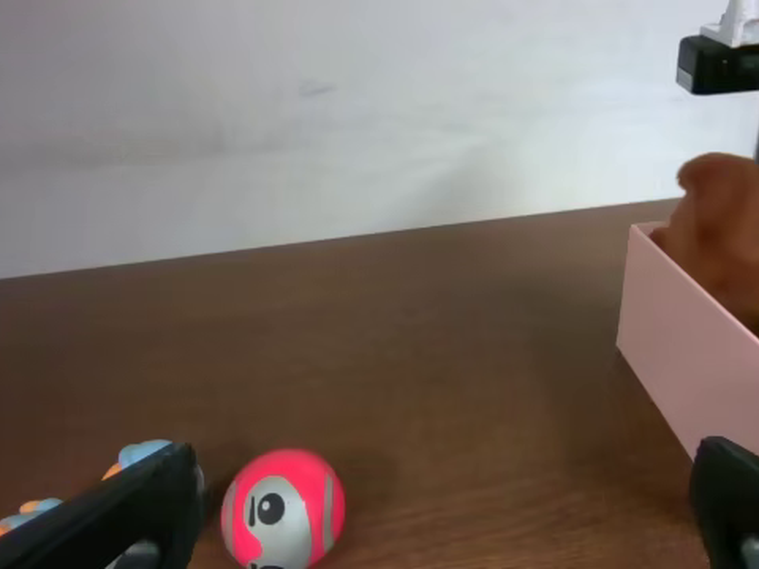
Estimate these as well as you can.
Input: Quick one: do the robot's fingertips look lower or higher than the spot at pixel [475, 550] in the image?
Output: Higher.
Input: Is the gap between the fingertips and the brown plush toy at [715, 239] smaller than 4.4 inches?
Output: No.
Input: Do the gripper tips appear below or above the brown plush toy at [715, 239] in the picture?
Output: Below.
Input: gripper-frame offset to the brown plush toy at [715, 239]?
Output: Right by 6.2 inches, down by 1.5 inches, forward by 8.7 inches.
